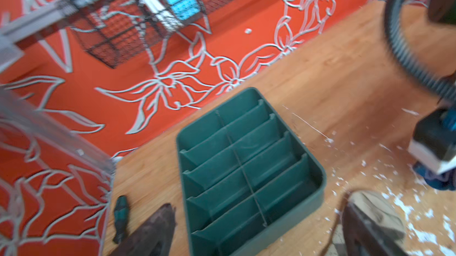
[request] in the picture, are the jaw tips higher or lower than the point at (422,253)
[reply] The jaw tips are higher in the picture.
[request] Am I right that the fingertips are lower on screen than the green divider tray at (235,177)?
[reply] Yes.
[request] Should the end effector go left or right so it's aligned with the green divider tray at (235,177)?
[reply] Left, I think.
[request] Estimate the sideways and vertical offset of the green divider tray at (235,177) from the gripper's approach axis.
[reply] It's 3.7 centimetres left and 20.5 centimetres down.
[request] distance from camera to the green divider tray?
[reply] I'd say 38.1 centimetres.
